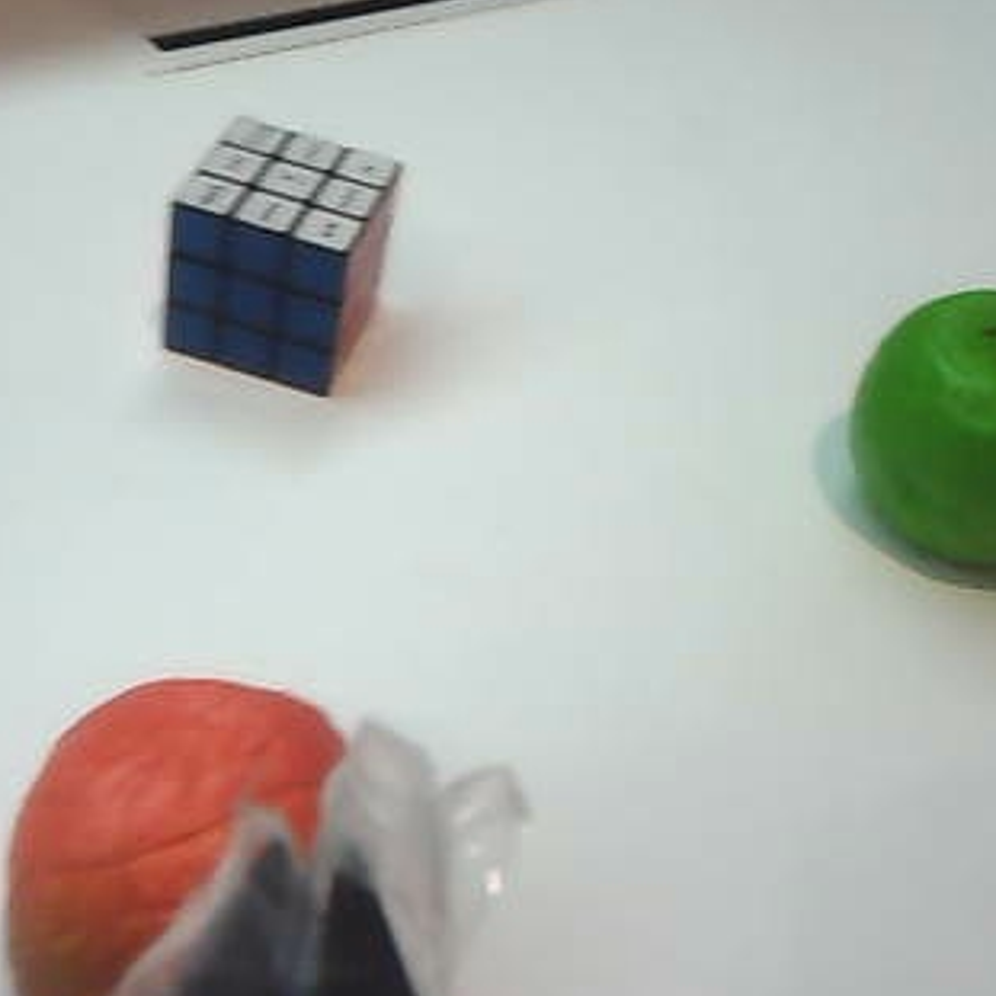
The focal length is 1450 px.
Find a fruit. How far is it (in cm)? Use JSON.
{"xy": [123, 824], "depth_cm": 25.6}
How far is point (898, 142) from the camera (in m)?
0.661
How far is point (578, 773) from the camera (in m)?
0.364
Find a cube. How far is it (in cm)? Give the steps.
Position in the image: (280, 216)
Endpoints: (239, 368), (308, 135)
Apparent size = √((308 - 239)² + (368 - 135)²) = 243 px
Physical size ≈ 7.9 cm
Depth = focal length × physical size / apparent size = 1450 × 7.9 / 243 = 47.1 cm
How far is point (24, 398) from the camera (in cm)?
43.9
